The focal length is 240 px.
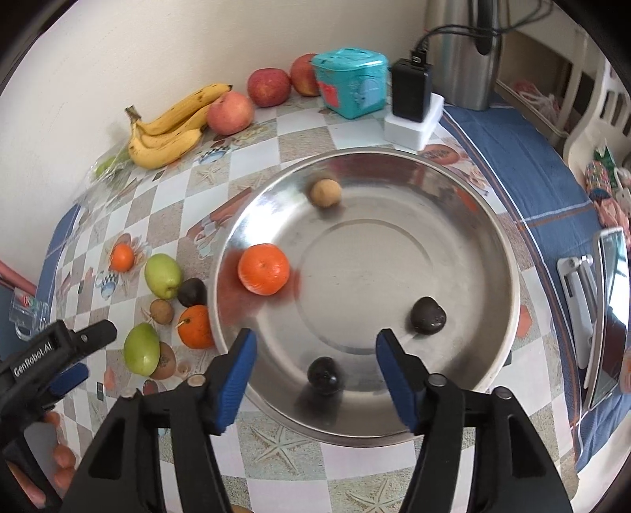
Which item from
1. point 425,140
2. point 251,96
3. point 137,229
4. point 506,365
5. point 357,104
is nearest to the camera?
point 506,365

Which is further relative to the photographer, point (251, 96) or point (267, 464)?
point (251, 96)

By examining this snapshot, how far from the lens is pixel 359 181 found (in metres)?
0.214

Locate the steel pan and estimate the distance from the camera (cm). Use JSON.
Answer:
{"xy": [512, 276], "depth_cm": 12.9}

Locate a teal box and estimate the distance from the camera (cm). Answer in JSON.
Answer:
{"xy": [350, 80], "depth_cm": 21.7}

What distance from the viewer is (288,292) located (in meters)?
0.195

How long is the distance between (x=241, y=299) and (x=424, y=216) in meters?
0.171

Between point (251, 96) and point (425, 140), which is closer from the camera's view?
point (425, 140)

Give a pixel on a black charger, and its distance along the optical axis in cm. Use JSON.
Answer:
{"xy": [410, 94], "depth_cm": 18.2}

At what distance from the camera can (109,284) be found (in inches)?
10.00

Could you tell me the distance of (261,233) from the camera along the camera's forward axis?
0.209 m

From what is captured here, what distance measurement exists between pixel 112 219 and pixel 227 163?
0.827ft

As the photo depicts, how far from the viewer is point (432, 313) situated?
148 millimetres

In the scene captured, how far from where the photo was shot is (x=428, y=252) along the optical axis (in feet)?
0.604

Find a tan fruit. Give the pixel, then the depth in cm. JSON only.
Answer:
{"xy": [325, 192], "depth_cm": 20.7}

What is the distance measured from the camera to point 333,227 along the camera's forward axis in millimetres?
211

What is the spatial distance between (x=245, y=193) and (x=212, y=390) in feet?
0.734

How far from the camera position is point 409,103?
7.56 inches

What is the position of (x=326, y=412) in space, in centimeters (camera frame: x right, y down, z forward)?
(0.8, 9.3, 14.0)

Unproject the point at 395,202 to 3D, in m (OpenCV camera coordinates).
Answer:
(0.074, -0.063, 0.206)

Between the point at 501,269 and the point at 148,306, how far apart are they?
33.5cm
